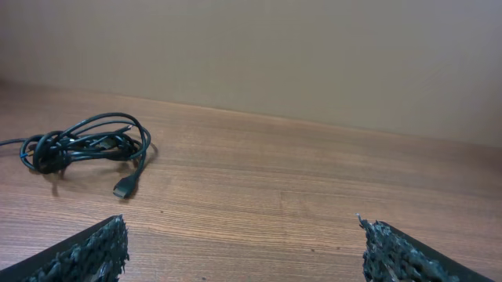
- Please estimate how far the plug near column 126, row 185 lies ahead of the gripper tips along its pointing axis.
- 20.2cm forward.
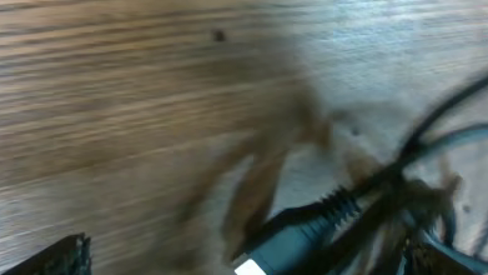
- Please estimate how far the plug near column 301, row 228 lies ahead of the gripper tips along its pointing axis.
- 4.0cm forward.
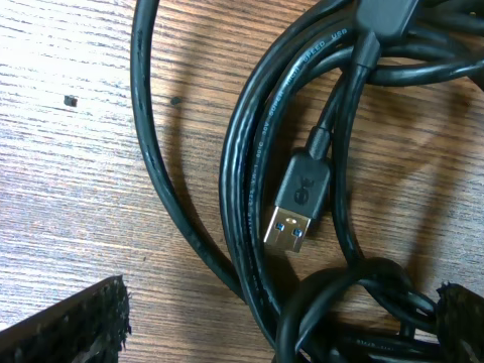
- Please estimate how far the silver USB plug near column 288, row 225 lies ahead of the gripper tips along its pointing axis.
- 1.6cm forward.
